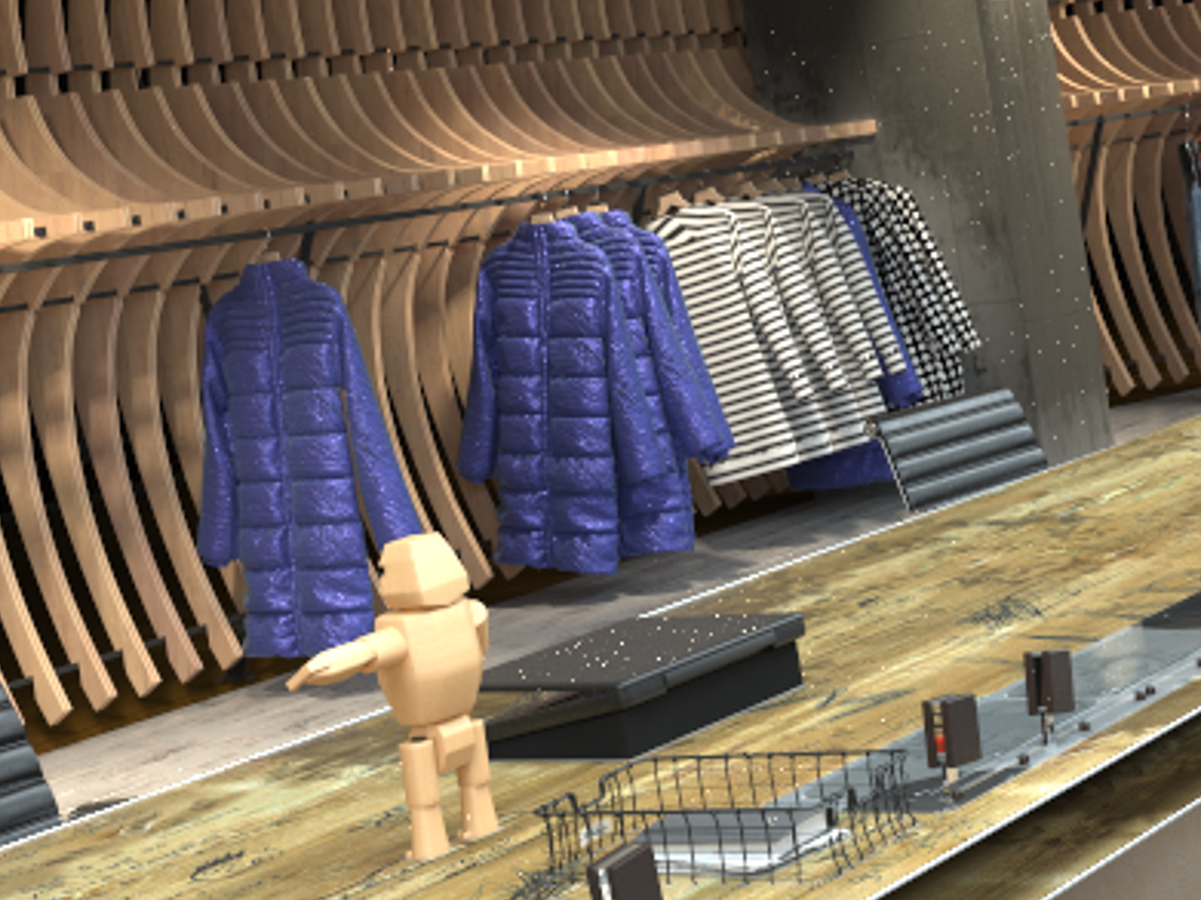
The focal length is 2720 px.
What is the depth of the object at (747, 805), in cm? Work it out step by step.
Endpoints: (540, 819), (910, 810)
True span: about 33.2 cm
Apparent span = sqrt((910 - 540)^2 + (819 - 810)^2) = 370 px
Depth = focal length * true span / apparent span = 2720 * 33.2 / 370 = 244.1 cm
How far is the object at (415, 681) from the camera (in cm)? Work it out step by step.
Endpoints: (417, 532), (415, 861)
True span: about 31.4 cm
Apparent span = sqrt((417 - 415)^2 + (861 - 532)^2) = 329 px
Depth = focal length * true span / apparent span = 2720 * 31.4 / 329 = 259.6 cm
